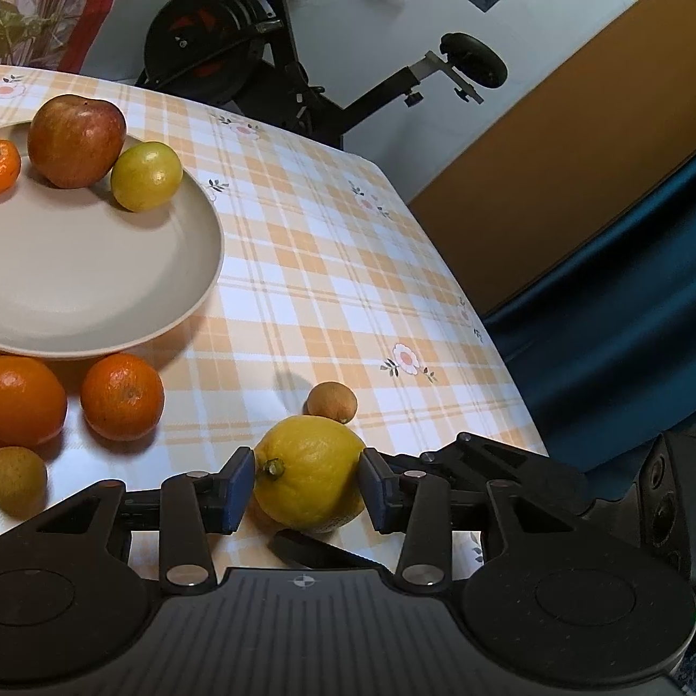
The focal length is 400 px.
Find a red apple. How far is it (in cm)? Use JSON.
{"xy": [76, 142], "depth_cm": 18.0}
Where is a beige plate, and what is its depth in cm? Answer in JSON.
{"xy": [62, 279], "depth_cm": 18.4}
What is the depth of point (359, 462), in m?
0.14
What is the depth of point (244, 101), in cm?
110.8
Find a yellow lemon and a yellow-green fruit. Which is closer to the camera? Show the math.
Yellow lemon: at (311, 471), depth: about 14.6 cm
Yellow-green fruit: at (146, 175), depth: about 21.0 cm
Compare the depths: 14.6 < 21.0
Closer: yellow lemon
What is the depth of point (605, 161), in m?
0.55
